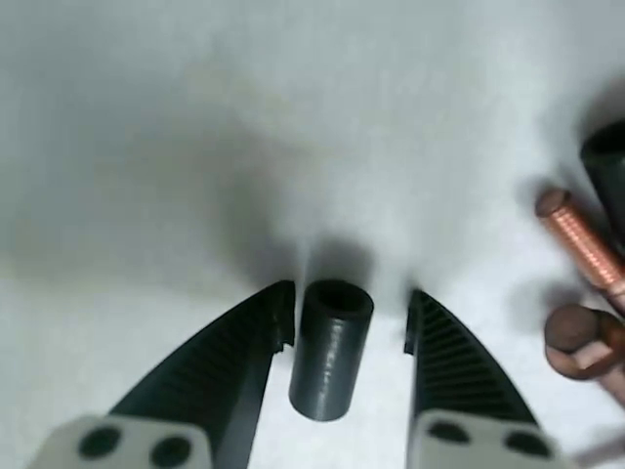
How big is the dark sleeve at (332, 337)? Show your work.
True span: about 4.3 cm
Opposite edges: (319, 421), (342, 280)
Span in the image = sqrt((342 - 319)^2 + (421 - 280)^2) = 143 px
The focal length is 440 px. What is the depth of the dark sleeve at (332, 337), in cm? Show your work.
Distance = focal length * true span / span in the image = 440 * 4.3 / 143 = 13.2 cm
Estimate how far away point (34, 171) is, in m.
0.115
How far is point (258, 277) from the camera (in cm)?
12.9
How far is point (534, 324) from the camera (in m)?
0.132
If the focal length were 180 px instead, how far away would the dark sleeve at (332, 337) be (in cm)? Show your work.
Distance = focal length * true span / span in the image = 180 * 4.3 / 143 = 5.4 cm
